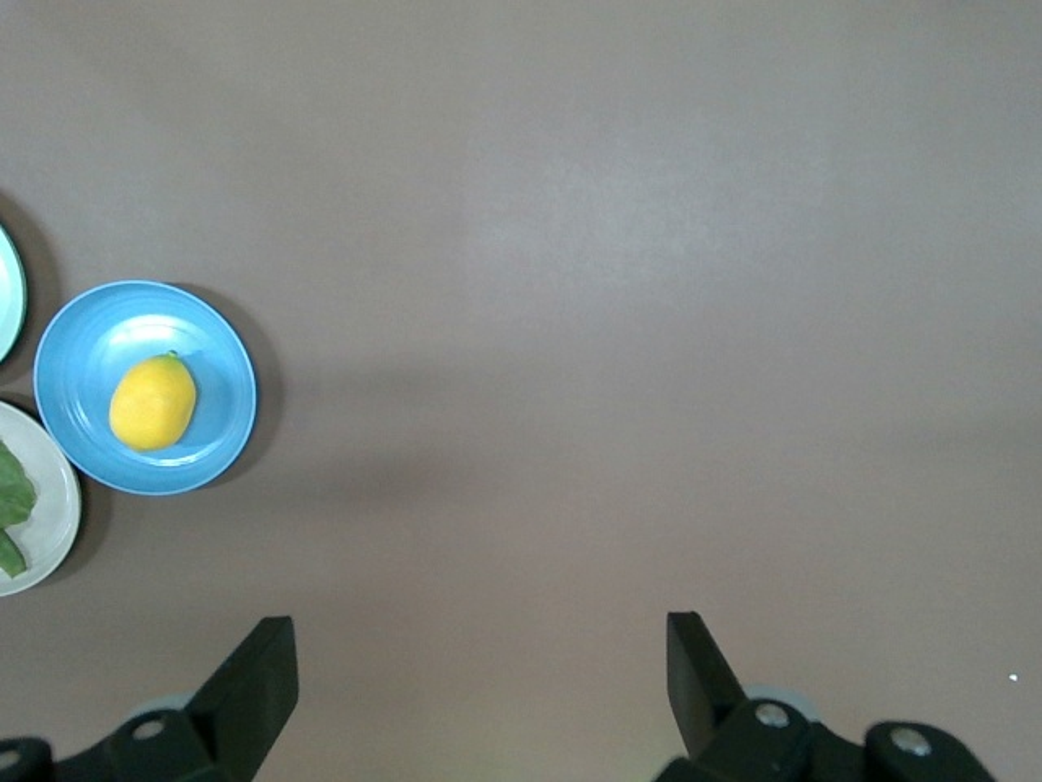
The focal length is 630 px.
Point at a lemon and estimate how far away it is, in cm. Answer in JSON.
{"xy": [153, 399], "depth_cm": 53.6}
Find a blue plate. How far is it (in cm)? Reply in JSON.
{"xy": [118, 325], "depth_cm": 57.9}
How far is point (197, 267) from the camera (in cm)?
58.1
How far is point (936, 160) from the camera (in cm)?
57.7
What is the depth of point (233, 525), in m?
0.625
